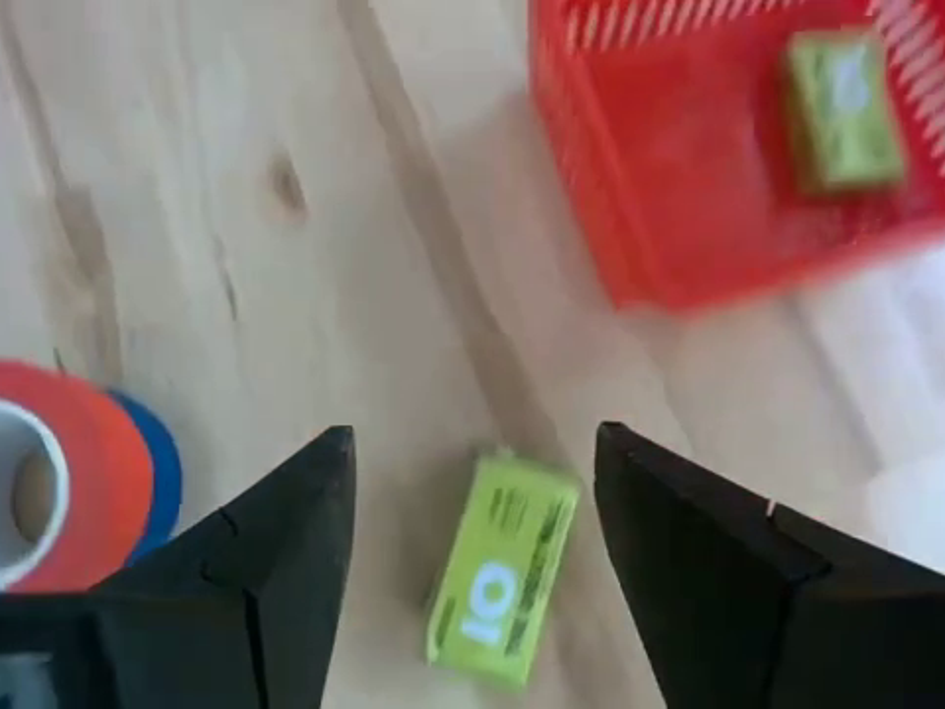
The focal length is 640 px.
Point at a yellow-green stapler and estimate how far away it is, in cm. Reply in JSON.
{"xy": [501, 572], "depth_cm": 17.2}
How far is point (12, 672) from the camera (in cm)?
3.6
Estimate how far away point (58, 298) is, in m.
0.200
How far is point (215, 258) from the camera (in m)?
0.205
